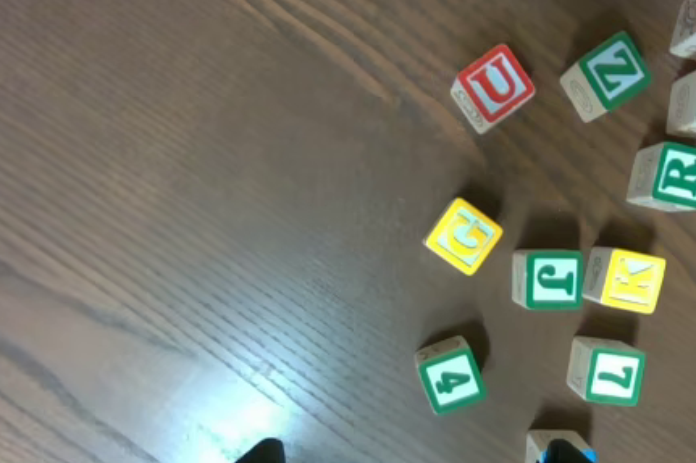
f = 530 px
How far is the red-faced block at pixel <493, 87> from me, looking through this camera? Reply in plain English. It's roughly 261 mm from the lens.
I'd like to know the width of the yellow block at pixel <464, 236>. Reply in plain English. About 30 mm across.
